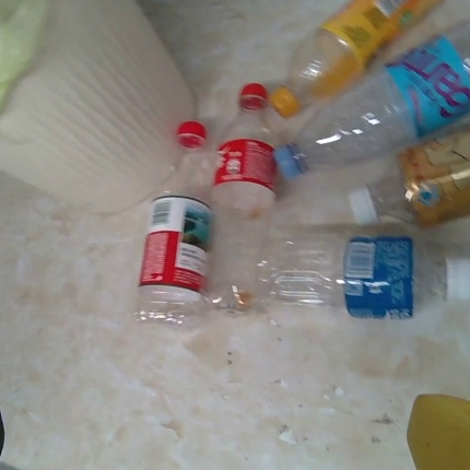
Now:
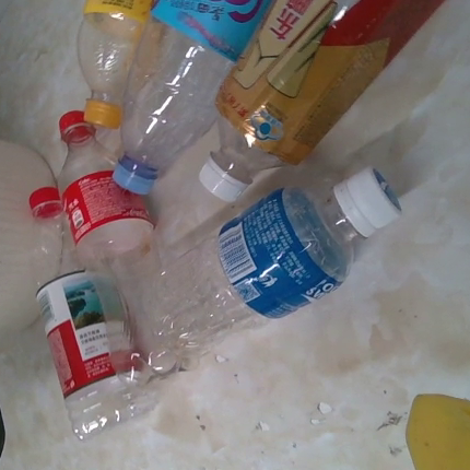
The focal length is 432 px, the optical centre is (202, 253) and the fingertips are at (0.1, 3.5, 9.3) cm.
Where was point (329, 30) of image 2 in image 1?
out of view
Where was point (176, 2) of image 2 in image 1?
[412, 77]
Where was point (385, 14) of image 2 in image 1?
out of view
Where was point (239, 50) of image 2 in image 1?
[426, 131]
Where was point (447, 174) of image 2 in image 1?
out of view
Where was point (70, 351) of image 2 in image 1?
[169, 254]
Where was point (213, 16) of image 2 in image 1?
[429, 101]
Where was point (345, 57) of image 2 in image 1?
out of view
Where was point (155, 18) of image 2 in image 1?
[388, 73]
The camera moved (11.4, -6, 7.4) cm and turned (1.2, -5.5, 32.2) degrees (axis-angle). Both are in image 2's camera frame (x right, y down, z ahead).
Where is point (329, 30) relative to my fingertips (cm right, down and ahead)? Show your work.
In image 1: out of view, so can't triangulate
Depth by eye ≈ 20.2 cm
Right of the camera ≈ 6.0 cm
Down from the camera ≈ -10.6 cm
From the fingertips = (right, down, depth) − fingertips = (6.0, -10.6, 20.2) − (0.1, 3.5, 9.3) = (5.9, -14.1, 10.9) cm
Between the fingers? no
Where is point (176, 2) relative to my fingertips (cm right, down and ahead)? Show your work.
In image 1: (412, 77)
Lens distortion: small
Corrected for the turn = (412, 77) rotated by (-1.2, 5.5, -32.2) degrees = (331, -18)
Disparity in x = 331 − 176 = 155 px
Pixels from centre = 331 − 202 = 129 px
Depth = (focal length × move right − pixels from centre × move ahead) / disparity = (432 × 11.4 − 129 × 7.4) / 155 = (4924.8 − 954.6) / 155 = 3970.2 / 155 = 25.6 cm
Right of the camera ≈ -1.6 cm
Down from the camera ≈ -15.1 cm
From the fingertips = (right, down, depth) − fingertips = (-1.6, -15.1, 25.6) − (0.1, 3.5, 9.3) = (-1.7, -18.6, 16.3) cm
Between the fingers? no
